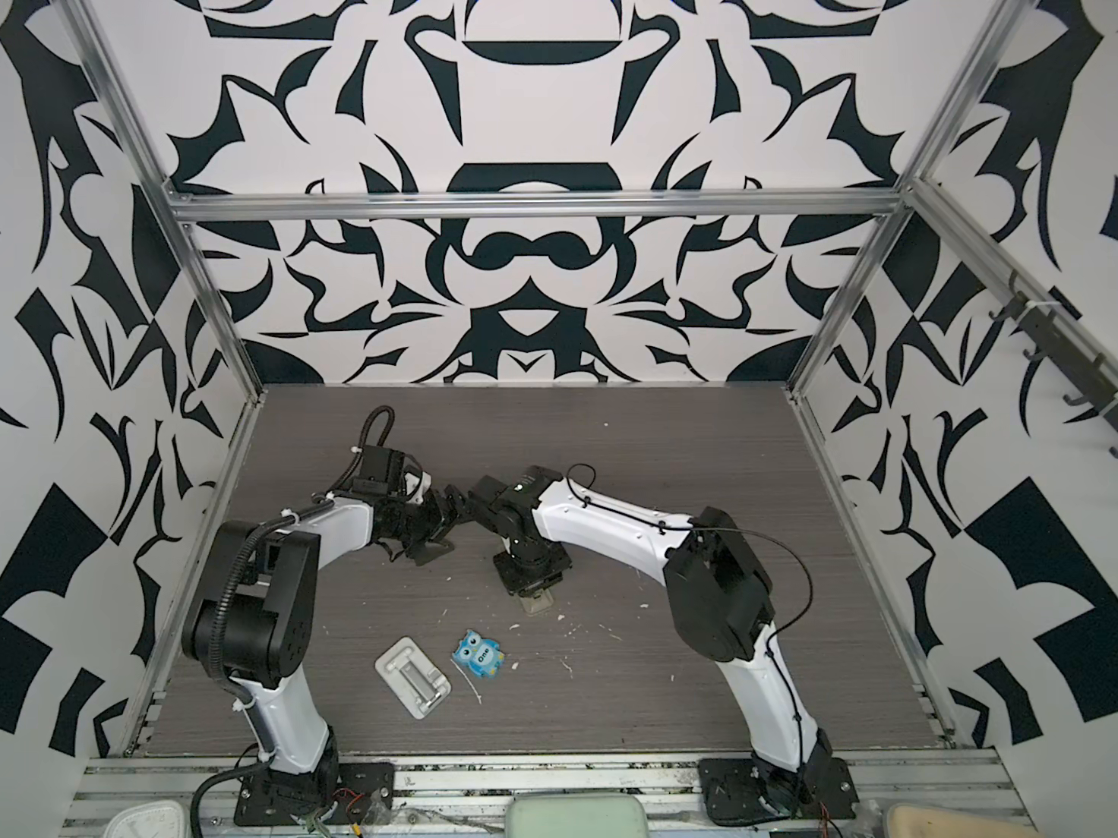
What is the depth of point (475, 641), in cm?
86.7
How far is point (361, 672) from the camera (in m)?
0.854
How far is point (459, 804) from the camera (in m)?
0.746
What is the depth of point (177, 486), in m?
1.004
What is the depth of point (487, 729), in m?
0.803
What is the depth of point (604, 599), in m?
0.928
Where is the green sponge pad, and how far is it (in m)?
(544, 834), 0.689 m
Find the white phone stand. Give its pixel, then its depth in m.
(414, 677), 0.829 m
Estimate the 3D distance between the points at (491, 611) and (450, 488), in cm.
20.9
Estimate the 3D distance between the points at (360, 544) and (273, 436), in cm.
60.7
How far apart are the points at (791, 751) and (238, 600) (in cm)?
59.2
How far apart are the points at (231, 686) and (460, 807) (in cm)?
37.9
